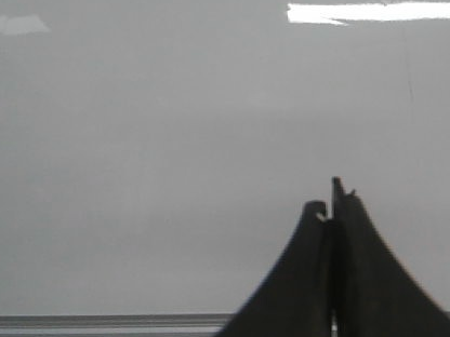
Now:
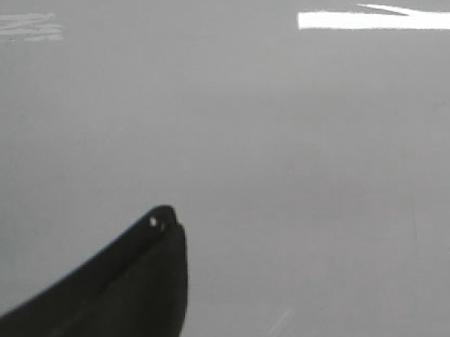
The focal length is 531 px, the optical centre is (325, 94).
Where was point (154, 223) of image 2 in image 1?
on the gripper
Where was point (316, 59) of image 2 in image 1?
out of view
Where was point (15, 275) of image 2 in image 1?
out of view
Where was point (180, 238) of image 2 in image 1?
on the gripper
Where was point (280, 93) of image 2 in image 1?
out of view
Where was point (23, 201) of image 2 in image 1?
out of view
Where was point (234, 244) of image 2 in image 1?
[203, 108]
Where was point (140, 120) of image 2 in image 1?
out of view
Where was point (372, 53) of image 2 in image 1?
out of view
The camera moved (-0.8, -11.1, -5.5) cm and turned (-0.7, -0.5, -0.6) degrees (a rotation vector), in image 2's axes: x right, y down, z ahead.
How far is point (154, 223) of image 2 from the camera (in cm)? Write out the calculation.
In image 1: it moves with the camera, so can't triangulate
Depth by eye ≈ 10.3 cm
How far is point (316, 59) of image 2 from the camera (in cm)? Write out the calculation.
In image 1: out of view, so can't triangulate
Depth by eye ≈ 39.5 cm
